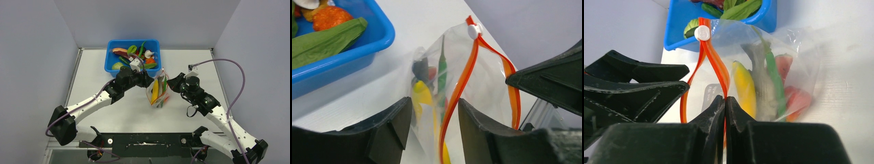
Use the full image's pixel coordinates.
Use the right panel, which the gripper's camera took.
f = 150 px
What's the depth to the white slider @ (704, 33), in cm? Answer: about 13.6 cm
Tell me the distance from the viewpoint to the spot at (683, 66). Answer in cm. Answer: about 24.2 cm
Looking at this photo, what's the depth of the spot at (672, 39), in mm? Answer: about 520 mm
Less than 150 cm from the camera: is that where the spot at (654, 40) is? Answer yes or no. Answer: yes
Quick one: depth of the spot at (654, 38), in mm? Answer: about 763 mm
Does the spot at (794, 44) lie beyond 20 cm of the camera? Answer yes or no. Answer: yes
